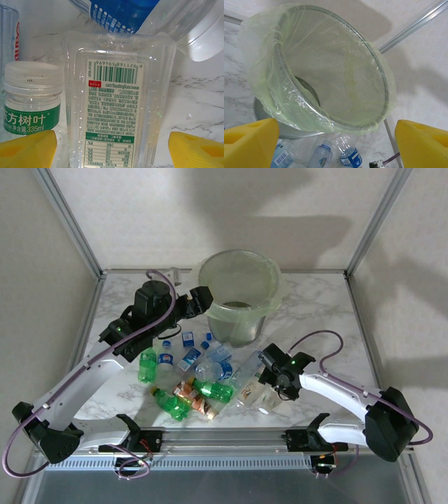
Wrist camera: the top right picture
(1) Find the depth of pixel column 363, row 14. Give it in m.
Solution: 0.585 metres
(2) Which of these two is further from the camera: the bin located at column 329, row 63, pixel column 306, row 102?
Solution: the bin located at column 329, row 63
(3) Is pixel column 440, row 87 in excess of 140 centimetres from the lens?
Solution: nope
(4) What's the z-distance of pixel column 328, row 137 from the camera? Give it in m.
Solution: 0.490 metres
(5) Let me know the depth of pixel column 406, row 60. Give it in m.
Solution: 0.736 metres
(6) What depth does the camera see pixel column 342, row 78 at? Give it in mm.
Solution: 429 millimetres
